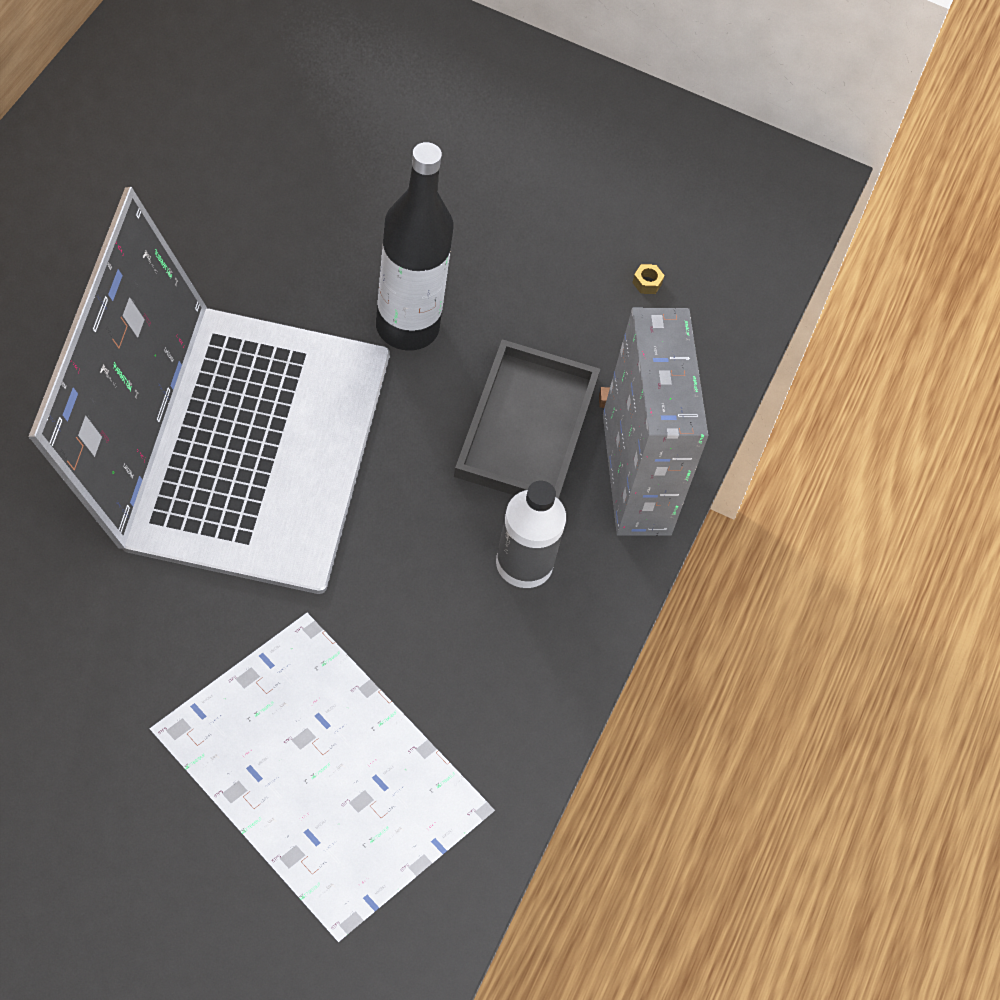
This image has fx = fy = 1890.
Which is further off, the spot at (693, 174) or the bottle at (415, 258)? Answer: The spot at (693, 174).
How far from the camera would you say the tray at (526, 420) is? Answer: About 219 cm.
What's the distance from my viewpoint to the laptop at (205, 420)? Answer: About 213 cm.
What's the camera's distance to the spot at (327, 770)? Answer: About 194 cm.
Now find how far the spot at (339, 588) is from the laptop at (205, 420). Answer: About 25 cm.
